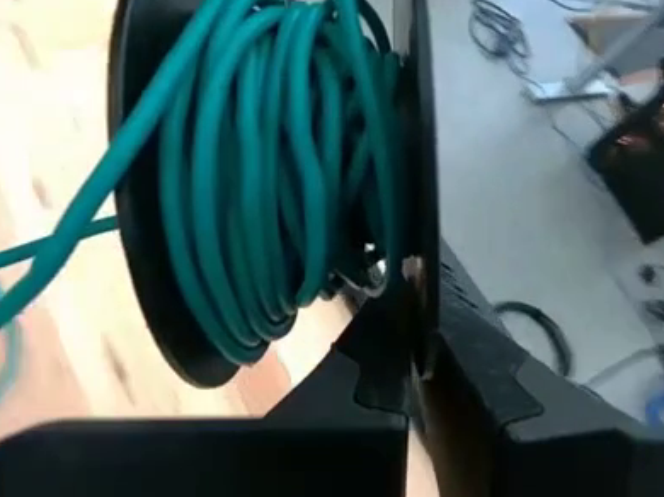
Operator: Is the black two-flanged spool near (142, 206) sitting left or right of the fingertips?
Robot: left
